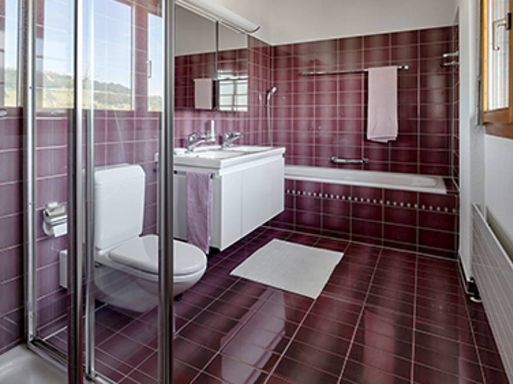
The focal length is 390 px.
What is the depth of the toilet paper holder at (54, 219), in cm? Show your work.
Endpoints: (54, 201), (54, 237)
True span ~ 14.3 cm
Span in the image = 237 - 201 = 36 px
Distance = focal length * true span / span in the image = 390 * 14.3 / 36 = 154.9 cm
